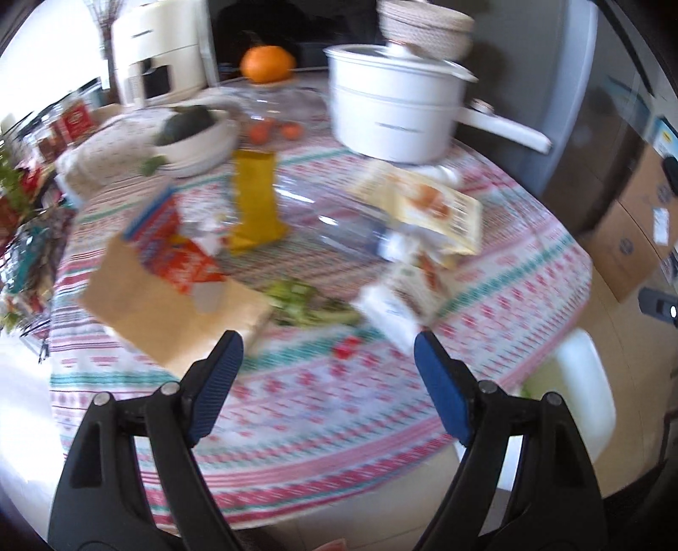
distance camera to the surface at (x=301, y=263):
0.28m
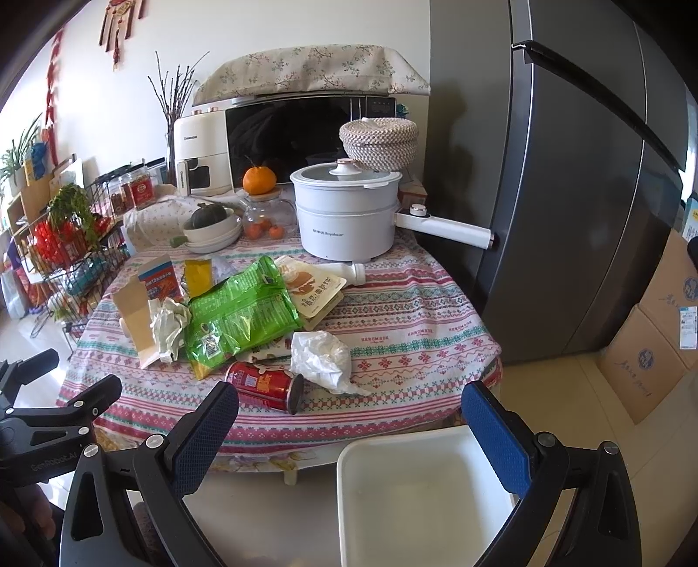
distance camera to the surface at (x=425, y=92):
0.46m
